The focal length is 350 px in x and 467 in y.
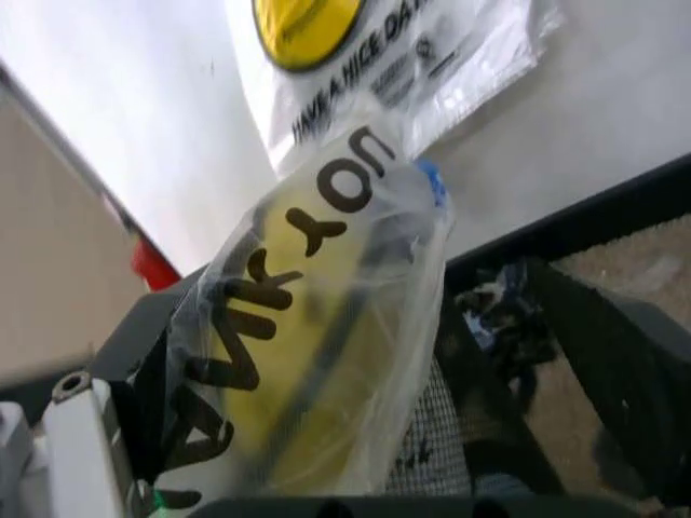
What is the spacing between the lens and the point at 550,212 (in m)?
0.429

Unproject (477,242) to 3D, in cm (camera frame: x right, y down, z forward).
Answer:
(19.1, -2.0, 49.0)

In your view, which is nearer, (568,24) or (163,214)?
(568,24)

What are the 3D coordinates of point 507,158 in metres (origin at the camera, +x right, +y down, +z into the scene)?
(0.200, -0.093, 0.417)

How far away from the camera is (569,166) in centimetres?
39.4

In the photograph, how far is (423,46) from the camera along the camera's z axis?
0.348 metres

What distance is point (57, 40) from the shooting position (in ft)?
2.178

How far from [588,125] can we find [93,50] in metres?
0.792

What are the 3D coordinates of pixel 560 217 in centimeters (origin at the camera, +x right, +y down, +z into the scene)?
(26.6, -4.0, 42.0)

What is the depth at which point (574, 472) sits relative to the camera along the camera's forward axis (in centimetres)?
30.6

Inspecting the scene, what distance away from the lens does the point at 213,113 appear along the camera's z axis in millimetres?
576

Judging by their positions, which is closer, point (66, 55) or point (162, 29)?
point (162, 29)

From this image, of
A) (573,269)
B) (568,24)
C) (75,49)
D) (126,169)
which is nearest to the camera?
(568,24)

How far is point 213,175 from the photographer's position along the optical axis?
2.182 feet

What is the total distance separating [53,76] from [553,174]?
947 mm

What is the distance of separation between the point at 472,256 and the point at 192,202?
57.4 centimetres

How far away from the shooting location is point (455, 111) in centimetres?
35.0

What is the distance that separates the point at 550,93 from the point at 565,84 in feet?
0.047

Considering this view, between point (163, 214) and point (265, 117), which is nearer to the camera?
point (265, 117)

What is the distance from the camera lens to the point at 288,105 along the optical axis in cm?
41.8

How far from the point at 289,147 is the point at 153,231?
650mm

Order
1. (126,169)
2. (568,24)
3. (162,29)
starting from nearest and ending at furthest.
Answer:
(568,24), (162,29), (126,169)

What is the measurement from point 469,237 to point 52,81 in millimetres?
888
